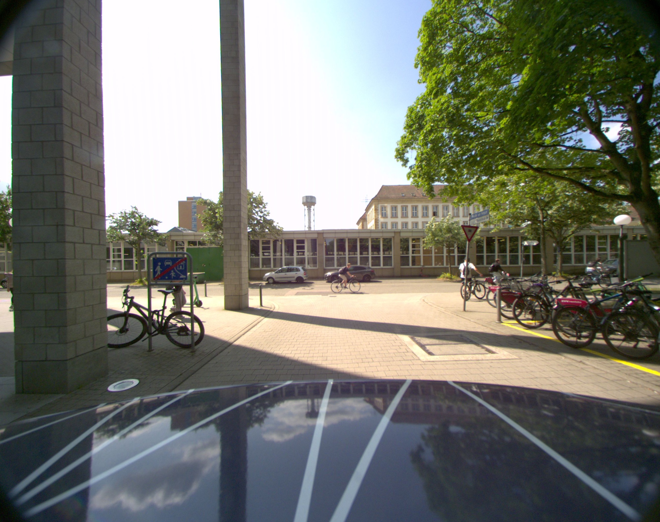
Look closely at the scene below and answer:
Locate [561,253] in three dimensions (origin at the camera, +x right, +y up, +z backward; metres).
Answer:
(23.38, 1.01, -23.53)

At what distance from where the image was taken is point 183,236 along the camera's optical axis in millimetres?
23201

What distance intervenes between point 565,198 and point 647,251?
9.03m

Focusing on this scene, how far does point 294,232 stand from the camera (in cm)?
2308

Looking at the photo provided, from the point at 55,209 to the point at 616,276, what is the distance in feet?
43.6

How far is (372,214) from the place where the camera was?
6606cm

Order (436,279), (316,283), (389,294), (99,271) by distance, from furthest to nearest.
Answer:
(436,279), (316,283), (389,294), (99,271)

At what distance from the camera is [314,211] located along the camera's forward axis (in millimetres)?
53965

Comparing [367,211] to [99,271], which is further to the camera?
[367,211]

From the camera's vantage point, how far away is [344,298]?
1243cm

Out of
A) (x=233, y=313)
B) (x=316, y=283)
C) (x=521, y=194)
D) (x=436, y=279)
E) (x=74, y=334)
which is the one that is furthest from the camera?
(x=436, y=279)

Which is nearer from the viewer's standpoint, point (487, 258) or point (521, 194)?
point (521, 194)

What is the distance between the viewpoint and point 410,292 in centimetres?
1429

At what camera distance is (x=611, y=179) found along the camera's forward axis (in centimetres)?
679

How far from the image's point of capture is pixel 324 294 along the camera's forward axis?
13.9m

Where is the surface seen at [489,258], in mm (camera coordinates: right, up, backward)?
(17085, 523, -25080)

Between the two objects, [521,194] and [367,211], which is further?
[367,211]

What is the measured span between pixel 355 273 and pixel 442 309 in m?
11.3

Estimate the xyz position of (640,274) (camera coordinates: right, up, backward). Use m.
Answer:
(9.98, -0.36, -7.47)

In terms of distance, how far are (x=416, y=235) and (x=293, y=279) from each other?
42.2 ft

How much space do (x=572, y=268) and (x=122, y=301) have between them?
34147mm

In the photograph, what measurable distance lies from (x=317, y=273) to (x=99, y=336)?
20479mm

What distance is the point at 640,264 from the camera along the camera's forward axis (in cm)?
743
